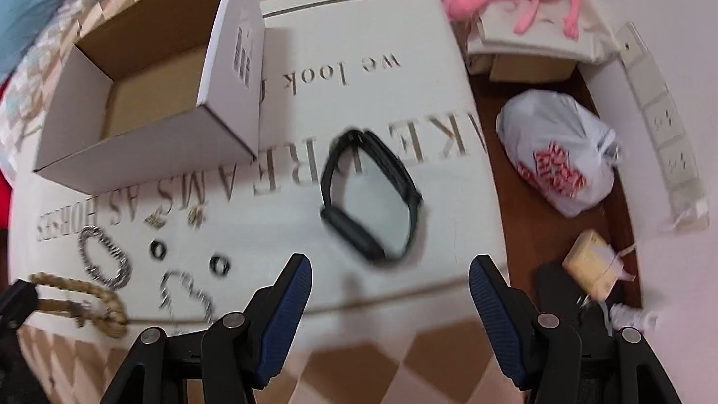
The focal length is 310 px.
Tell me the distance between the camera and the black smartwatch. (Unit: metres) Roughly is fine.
0.18

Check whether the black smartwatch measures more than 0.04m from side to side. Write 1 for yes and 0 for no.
1

